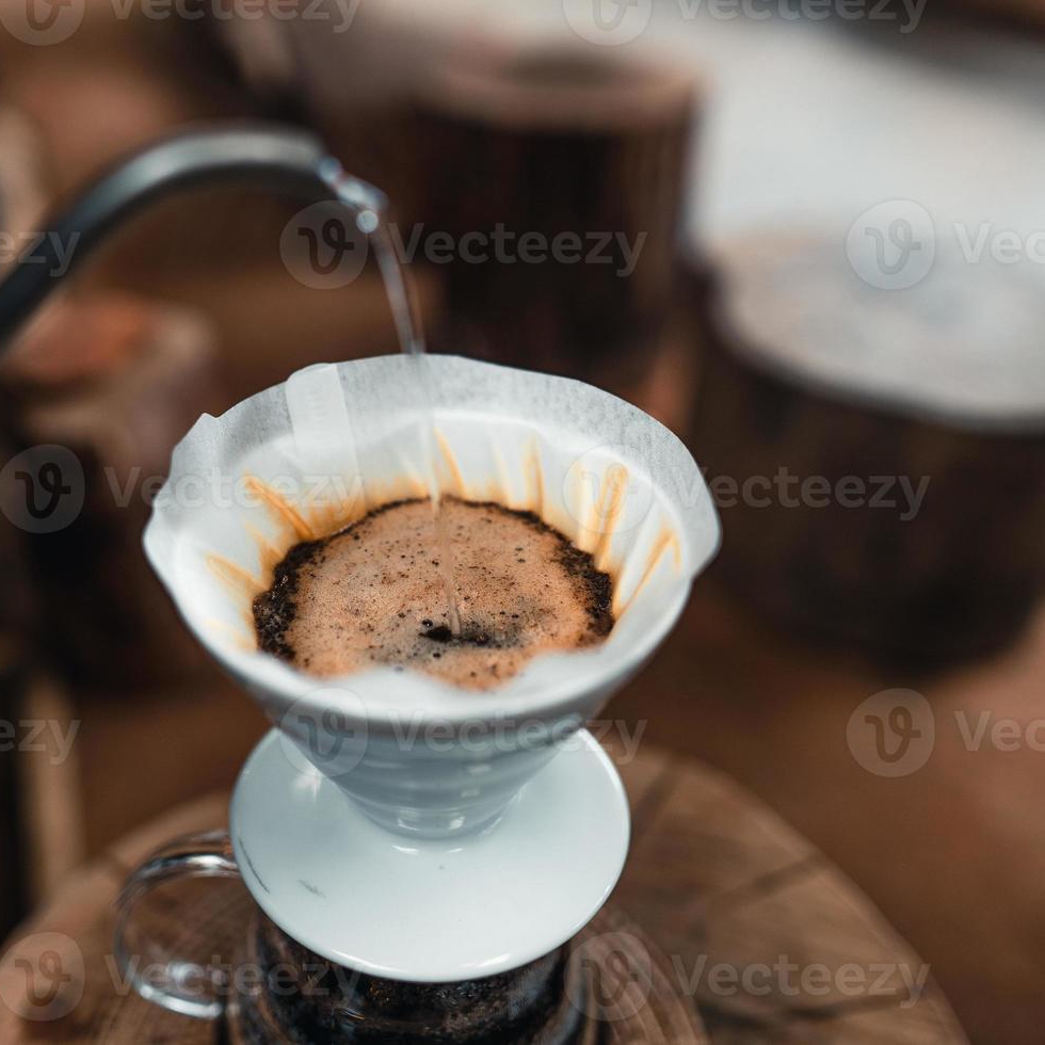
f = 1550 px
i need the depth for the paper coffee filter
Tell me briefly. 12.3 in, roughly.
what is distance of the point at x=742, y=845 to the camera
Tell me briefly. Looks like 15.8 in.
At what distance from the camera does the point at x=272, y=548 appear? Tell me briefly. Roughly 11.8 in from the viewpoint.
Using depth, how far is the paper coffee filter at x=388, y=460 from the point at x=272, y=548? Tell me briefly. Somewhere around 1.2 in.
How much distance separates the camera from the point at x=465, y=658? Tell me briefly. Approximately 11.2 in.
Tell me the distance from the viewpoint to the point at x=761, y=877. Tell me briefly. Roughly 15.5 in from the viewpoint.
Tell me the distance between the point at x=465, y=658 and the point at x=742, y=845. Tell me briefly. About 6.0 in apart.
